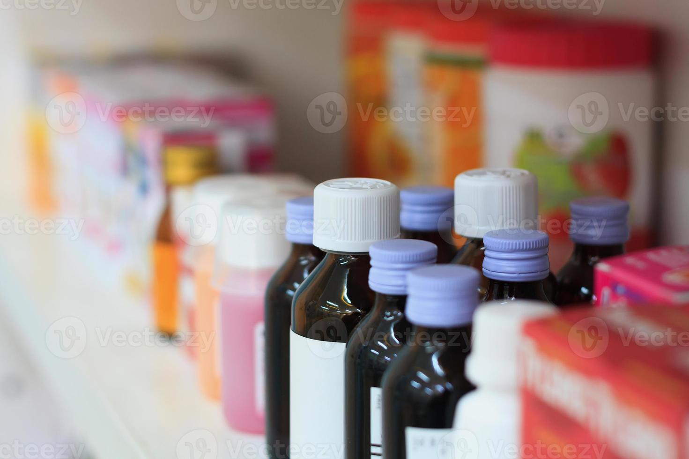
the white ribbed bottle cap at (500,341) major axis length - 0.034 m
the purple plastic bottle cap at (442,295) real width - 0.028 m
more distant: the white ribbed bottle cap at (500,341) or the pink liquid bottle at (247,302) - the pink liquid bottle
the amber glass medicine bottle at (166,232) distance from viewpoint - 0.811 m
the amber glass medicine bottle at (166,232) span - 0.114 m
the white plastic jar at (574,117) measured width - 0.104 m
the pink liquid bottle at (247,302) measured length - 0.116 m
